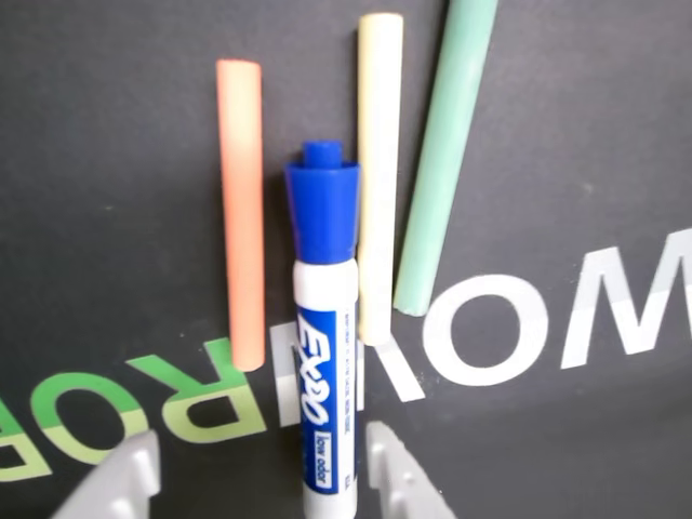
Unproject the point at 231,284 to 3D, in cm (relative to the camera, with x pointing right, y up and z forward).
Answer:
(-3.0, -0.5, 10.0)

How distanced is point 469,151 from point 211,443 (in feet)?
0.413

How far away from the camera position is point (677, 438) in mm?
137

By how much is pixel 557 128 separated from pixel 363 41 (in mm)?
53

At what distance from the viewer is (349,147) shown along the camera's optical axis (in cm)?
9.6

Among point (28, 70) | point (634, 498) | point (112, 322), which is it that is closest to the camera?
point (28, 70)

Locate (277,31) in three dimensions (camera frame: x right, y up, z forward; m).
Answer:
(-0.015, 0.053, 0.086)

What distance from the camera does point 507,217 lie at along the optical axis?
0.340ft

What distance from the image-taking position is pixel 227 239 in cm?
9.6

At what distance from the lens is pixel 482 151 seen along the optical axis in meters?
0.097

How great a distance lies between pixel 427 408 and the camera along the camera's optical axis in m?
0.128

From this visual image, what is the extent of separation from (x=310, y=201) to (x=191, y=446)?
0.102 m

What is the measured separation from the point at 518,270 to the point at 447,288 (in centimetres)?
2.1

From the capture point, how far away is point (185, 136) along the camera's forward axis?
0.094 meters

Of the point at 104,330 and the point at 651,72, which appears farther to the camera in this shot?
the point at 104,330

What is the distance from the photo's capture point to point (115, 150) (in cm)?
9.5

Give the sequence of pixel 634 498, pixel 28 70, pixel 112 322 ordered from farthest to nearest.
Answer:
pixel 634 498, pixel 112 322, pixel 28 70

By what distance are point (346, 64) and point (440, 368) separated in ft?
0.303

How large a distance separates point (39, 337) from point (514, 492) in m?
0.175

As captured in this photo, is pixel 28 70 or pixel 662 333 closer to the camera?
pixel 28 70

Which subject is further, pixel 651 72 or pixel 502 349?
pixel 502 349

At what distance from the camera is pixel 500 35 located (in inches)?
3.43

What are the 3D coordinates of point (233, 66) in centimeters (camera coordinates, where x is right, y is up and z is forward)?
(-2.4, 4.2, 8.0)
